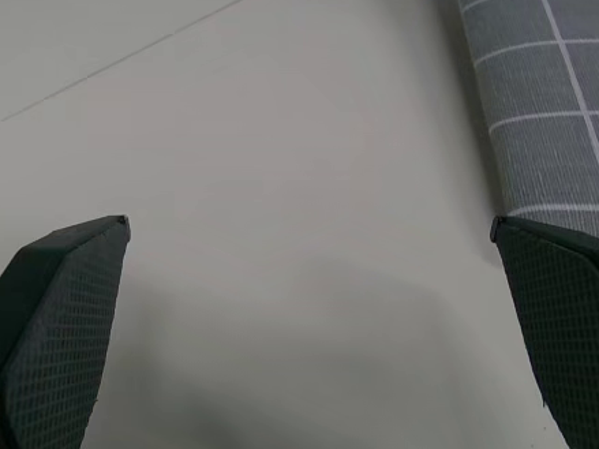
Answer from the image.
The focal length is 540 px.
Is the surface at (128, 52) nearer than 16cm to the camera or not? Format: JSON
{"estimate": false}

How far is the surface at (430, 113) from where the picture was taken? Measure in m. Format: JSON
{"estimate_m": 0.219}

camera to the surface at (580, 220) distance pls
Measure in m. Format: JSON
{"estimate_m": 0.157}

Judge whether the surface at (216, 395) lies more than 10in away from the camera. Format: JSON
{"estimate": false}

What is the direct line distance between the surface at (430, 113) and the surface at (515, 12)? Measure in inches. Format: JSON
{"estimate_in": 2.0}

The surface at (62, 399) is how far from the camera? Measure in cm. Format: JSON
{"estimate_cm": 7.0}

